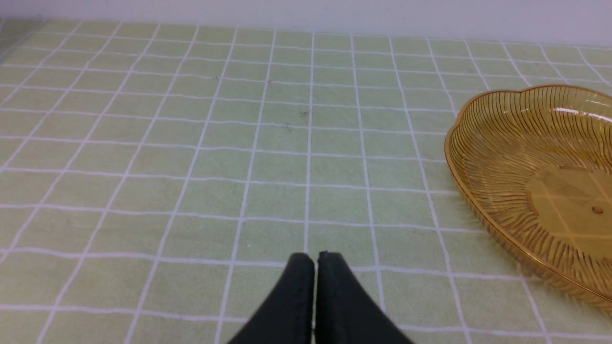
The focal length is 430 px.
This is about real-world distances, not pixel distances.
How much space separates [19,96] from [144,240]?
0.258 m

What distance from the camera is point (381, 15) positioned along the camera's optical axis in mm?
584

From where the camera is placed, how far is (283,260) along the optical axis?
0.308 m

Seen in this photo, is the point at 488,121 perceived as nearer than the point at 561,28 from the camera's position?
Yes

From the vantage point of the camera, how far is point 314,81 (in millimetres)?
501

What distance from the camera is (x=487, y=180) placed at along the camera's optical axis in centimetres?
37.3

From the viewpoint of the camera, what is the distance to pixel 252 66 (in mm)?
521

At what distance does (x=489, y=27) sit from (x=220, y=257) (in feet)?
1.623

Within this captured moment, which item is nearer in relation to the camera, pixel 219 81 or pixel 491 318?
pixel 491 318

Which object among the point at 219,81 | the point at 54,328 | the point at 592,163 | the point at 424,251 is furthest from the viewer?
the point at 219,81

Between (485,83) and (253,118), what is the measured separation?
0.282 metres

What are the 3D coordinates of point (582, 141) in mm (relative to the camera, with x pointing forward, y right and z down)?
(415, 262, -34)

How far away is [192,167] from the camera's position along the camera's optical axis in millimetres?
380

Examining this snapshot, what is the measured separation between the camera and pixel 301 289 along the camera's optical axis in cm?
9.2

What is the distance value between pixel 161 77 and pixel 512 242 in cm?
39.7

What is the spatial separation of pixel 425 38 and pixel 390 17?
0.059 meters

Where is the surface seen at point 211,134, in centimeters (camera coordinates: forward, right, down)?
(41.5, -9.3, -4.1)

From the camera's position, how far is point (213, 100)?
0.462m

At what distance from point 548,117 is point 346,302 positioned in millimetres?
418

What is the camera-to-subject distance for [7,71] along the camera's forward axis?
484 mm

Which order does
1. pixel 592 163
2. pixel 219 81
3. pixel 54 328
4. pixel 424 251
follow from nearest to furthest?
pixel 54 328
pixel 424 251
pixel 592 163
pixel 219 81

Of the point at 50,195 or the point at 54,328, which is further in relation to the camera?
the point at 50,195

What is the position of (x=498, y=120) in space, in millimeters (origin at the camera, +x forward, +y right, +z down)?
(418, 184, -55)
